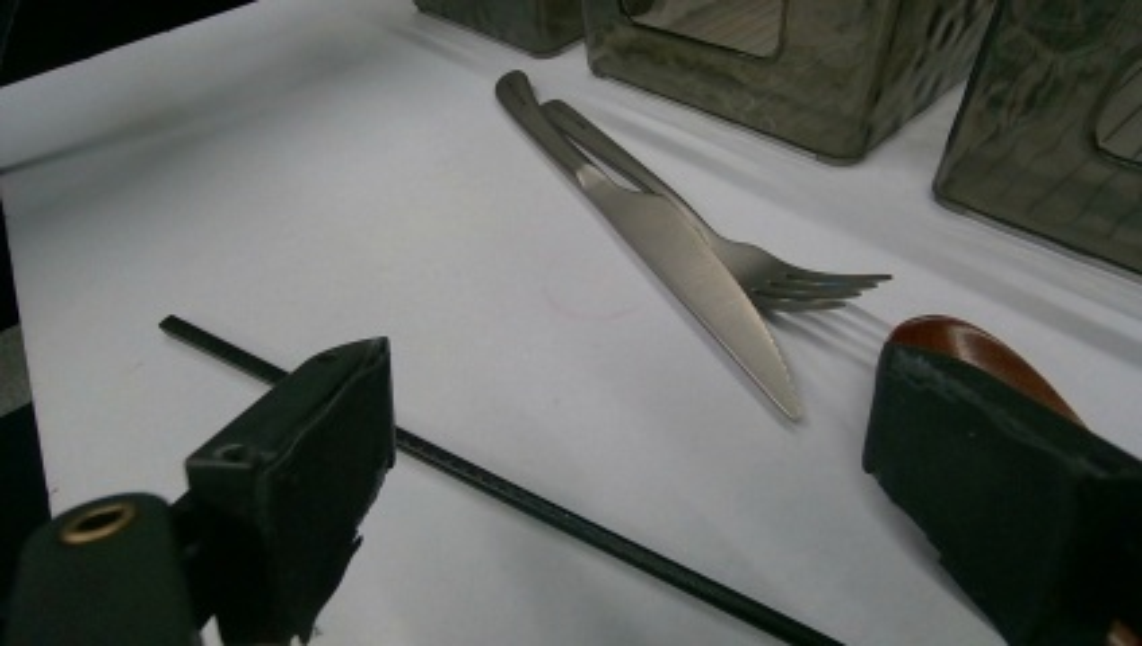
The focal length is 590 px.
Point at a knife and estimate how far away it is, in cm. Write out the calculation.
Position in the image: (647, 222)
Opposite edges: (642, 255), (682, 219)
Size in pixels = √((682 - 642)² + (255 - 219)²) = 54 px
Real size ≈ 1.9 cm
Depth = focal length · real size / size in pixels = 590 · 1.9 / 54 = 20.8 cm
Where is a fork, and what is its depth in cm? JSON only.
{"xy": [787, 289], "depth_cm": 17.5}
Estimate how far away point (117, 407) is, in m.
0.192
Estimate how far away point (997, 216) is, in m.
0.182
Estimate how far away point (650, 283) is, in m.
0.190
